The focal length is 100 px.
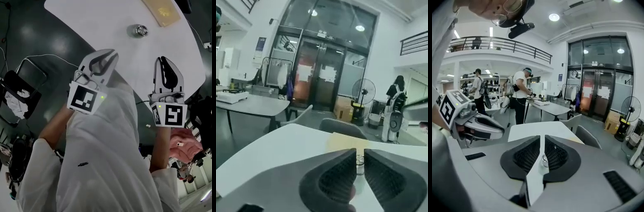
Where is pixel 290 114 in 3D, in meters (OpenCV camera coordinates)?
(-0.473, 0.130, 1.541)

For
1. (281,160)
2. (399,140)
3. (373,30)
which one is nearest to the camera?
(281,160)

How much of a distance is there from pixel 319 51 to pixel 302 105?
77.13 inches

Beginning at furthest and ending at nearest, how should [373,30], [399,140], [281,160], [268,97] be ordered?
[373,30] > [399,140] > [268,97] > [281,160]

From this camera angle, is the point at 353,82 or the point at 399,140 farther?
the point at 353,82

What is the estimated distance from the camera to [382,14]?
255.3 cm

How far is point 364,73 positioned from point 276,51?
325.7 cm

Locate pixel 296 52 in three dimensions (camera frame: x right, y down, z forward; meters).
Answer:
(-0.959, -1.800, 3.329)

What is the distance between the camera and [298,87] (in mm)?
3584

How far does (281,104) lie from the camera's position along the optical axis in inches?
51.55

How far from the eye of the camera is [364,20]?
2.936 metres

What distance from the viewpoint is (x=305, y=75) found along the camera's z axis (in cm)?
350.1

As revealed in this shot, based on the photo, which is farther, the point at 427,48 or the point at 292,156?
the point at 427,48

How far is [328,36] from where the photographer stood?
3169mm

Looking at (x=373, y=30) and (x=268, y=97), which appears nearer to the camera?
(x=268, y=97)

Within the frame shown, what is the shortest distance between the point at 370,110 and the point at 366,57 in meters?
2.095

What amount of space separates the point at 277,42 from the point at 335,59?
215.8 cm

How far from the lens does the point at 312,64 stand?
342.6cm

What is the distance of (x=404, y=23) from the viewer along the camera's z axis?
8.193 ft

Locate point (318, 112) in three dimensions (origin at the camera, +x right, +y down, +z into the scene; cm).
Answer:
(-12.8, 23.7, 353.9)

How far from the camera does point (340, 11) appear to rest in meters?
2.910

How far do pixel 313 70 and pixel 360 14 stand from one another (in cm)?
301.1

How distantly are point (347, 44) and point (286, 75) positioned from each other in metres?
2.395
